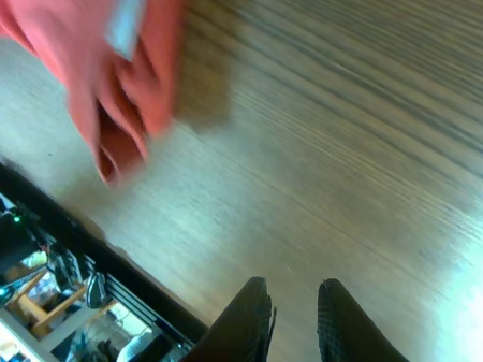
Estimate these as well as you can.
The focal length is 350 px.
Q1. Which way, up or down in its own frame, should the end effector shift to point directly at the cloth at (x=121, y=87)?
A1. Up

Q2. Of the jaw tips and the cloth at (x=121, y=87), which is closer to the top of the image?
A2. The cloth at (x=121, y=87)

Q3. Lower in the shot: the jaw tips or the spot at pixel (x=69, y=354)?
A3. The spot at pixel (x=69, y=354)

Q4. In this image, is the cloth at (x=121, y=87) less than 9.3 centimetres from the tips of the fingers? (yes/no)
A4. No

